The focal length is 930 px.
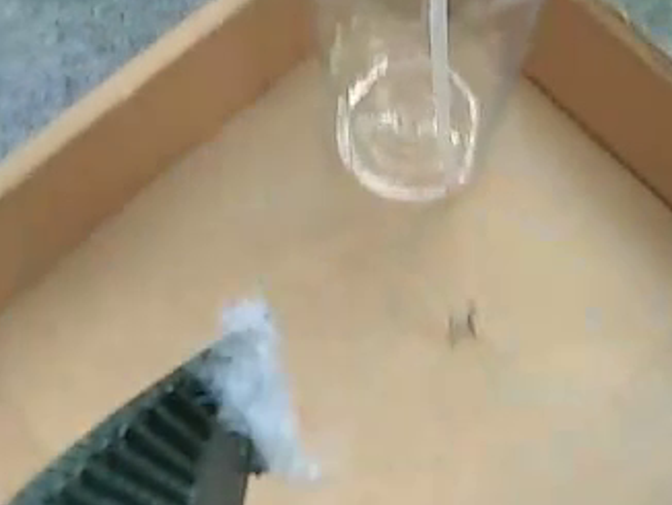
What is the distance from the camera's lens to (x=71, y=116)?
18.7cm

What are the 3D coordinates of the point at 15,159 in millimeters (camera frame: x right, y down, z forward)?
(-65, -19, 186)

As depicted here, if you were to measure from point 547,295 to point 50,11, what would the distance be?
0.146 meters

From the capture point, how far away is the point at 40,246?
8.23 inches

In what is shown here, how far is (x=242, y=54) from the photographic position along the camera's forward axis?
0.675 ft

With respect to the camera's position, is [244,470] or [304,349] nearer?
[244,470]

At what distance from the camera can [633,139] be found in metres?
0.218

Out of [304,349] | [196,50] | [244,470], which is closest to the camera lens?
[244,470]

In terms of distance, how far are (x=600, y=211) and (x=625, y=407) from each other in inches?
1.74

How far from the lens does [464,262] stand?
0.704 ft

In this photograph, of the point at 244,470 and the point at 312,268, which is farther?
the point at 312,268

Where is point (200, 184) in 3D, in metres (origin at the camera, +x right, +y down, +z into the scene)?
(-0.033, -0.016, 0.223)

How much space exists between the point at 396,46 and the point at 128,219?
0.090 m

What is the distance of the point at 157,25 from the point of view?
0.238 m

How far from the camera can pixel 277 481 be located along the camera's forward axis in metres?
0.207

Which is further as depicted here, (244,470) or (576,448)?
(576,448)

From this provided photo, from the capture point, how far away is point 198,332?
215 millimetres

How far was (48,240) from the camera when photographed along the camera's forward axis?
0.688 feet

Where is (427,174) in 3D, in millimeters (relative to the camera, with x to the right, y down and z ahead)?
(21, -18, 207)

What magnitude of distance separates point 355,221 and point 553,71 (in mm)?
60

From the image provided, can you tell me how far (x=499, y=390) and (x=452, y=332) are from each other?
0.016m

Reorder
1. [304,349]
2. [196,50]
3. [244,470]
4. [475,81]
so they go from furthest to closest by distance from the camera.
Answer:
[304,349], [196,50], [475,81], [244,470]

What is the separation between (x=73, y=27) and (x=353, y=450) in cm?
13.0
